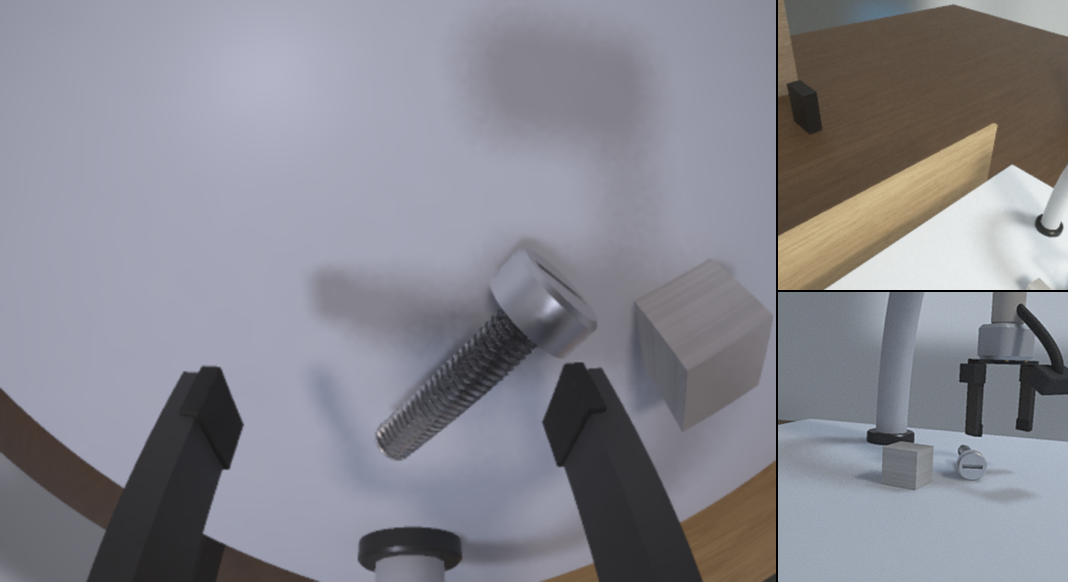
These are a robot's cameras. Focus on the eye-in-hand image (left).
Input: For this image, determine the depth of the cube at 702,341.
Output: I'd say 10.6 centimetres.
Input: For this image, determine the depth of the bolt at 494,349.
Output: I'd say 12.4 centimetres.
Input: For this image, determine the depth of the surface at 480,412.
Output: I'd say 18.0 centimetres.
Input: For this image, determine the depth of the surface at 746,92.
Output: I'd say 8.8 centimetres.
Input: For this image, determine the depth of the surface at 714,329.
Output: I'd say 10.6 centimetres.
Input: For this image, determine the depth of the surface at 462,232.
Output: I'd say 12.9 centimetres.
